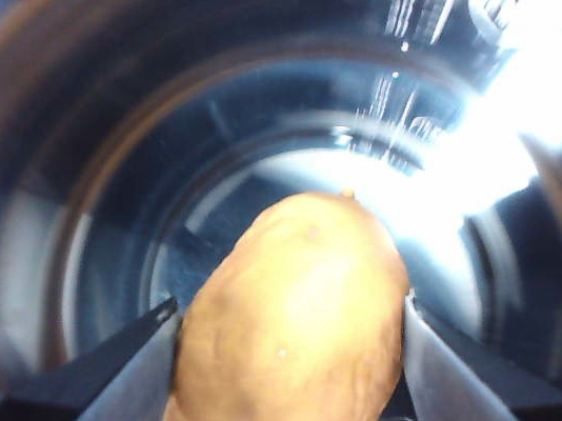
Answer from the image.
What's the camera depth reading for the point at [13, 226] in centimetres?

15.5

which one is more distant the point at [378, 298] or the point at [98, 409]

point at [378, 298]

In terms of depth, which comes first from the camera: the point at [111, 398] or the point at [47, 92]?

point at [111, 398]

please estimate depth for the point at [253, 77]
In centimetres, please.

18.3

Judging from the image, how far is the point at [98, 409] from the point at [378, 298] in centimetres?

6.6

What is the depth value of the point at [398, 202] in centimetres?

19.8

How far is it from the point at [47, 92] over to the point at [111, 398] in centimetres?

9.9

